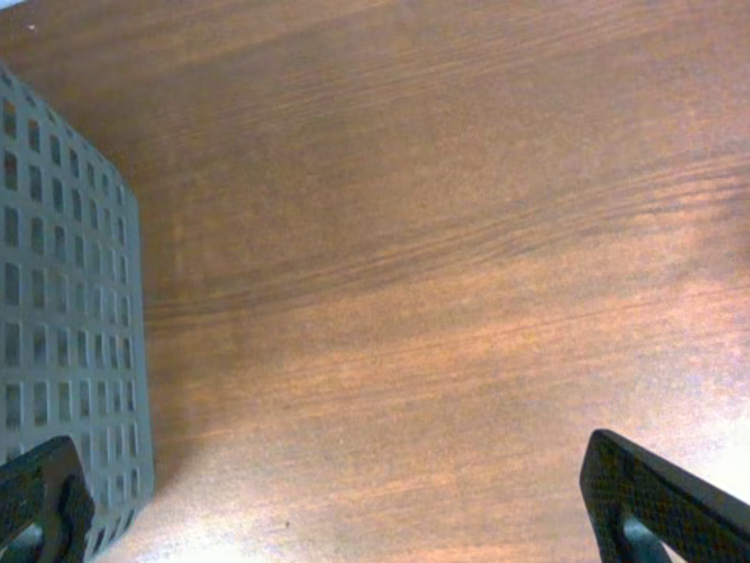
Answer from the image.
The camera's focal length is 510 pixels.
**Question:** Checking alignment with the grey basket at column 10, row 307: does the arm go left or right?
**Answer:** Left.

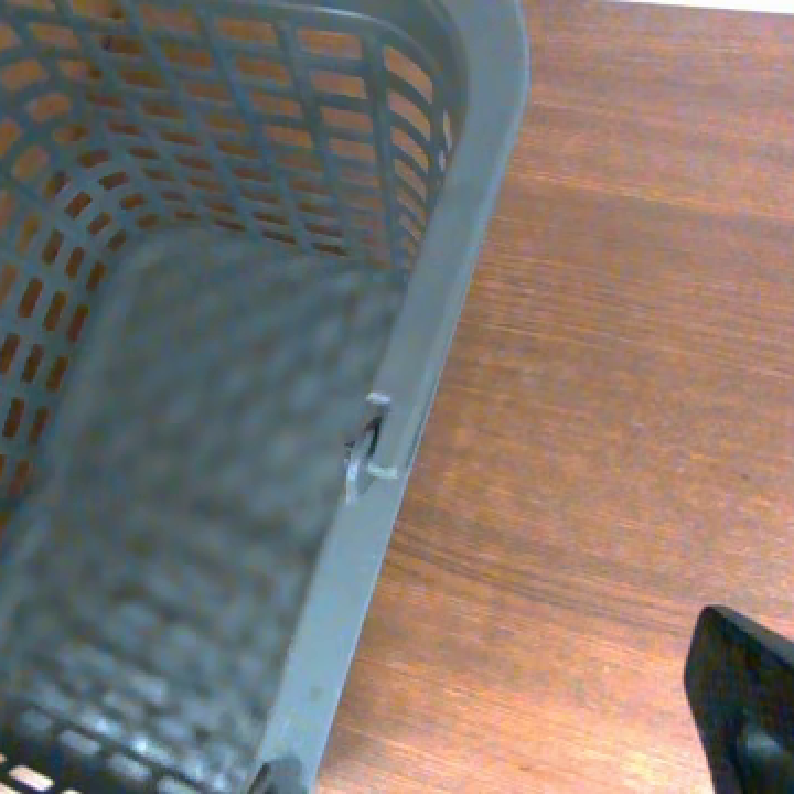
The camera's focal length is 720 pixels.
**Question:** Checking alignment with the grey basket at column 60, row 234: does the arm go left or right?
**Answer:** Left.

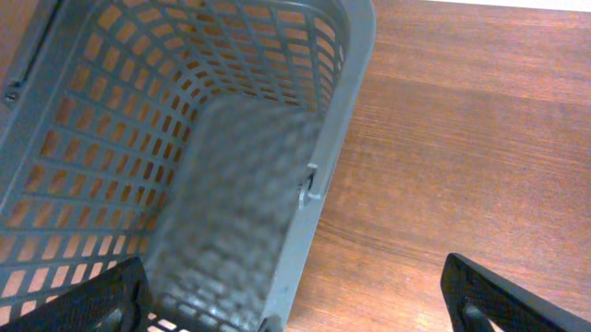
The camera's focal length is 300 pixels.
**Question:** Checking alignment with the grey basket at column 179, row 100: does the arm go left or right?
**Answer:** Left.

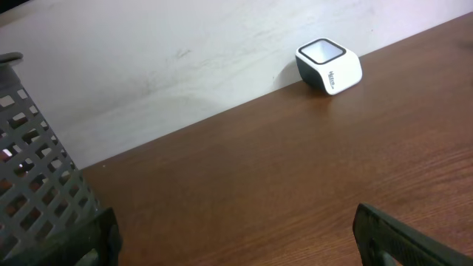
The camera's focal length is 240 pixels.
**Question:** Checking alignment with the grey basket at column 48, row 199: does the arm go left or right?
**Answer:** Left.

